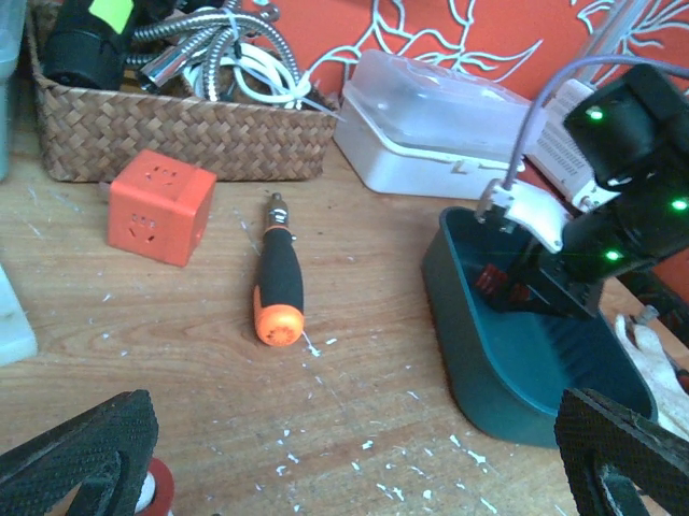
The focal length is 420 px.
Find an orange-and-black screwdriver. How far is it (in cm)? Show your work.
Pixel: (277, 285)
Endpoints: (256, 269), (300, 269)
Span in pixels = 300 - 256 = 44 px
Physical span ≈ 3.4 cm
Depth = focal length × physical span / span in pixels = 420 × 3.4 / 44 = 32.5 cm
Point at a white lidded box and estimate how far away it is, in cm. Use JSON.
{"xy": [453, 129], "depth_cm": 51.3}
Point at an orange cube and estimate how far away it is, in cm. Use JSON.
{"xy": [159, 206], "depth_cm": 29.1}
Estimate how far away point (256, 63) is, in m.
0.43
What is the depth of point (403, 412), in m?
0.31
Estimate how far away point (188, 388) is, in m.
0.26
